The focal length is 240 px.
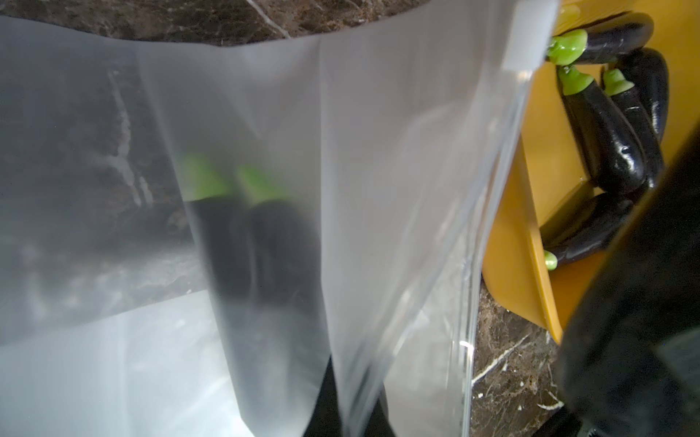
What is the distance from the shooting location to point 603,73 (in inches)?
11.60

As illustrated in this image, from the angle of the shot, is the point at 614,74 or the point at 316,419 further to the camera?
the point at 614,74

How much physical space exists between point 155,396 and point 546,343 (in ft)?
1.287

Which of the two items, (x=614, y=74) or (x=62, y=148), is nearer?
(x=62, y=148)

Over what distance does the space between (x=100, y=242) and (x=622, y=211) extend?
1.536 ft

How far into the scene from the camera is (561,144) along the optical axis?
286 millimetres

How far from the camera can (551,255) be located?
25.5 cm

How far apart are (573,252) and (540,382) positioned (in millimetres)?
158

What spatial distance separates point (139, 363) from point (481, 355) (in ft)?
0.955

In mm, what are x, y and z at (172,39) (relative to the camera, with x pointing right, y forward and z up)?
(-101, 144, 95)

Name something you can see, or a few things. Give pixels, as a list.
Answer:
- film (378, 171)

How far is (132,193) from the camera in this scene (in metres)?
0.139

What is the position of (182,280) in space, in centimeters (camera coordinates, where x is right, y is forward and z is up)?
(-9.8, 14.9, -3.9)

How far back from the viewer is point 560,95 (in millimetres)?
281

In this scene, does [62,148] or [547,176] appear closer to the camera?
[62,148]

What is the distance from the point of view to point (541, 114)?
27.0 cm

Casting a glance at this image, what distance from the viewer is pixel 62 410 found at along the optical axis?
0.427 feet

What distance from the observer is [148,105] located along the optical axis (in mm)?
141
